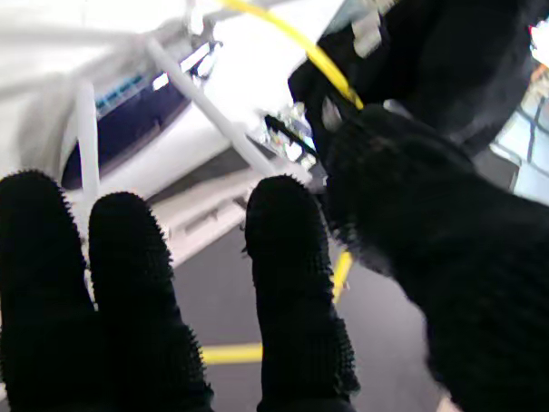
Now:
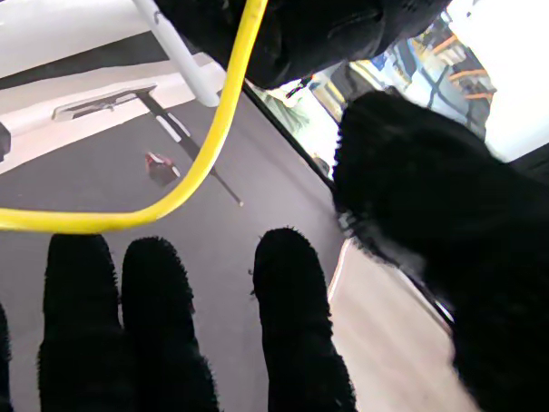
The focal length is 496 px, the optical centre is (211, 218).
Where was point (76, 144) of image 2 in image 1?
[193, 255]
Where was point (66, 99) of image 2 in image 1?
[179, 217]
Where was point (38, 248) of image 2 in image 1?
hidden
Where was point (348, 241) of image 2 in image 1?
hidden
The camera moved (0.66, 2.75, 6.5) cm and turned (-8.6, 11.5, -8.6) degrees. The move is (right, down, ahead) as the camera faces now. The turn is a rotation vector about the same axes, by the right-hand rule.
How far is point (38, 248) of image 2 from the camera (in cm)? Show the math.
Same point in image 1: hidden, so can't triangulate
Depth ≈ 55.7 cm
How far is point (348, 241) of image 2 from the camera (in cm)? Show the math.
Same point in image 1: hidden, so can't triangulate
Depth ≈ 105.3 cm
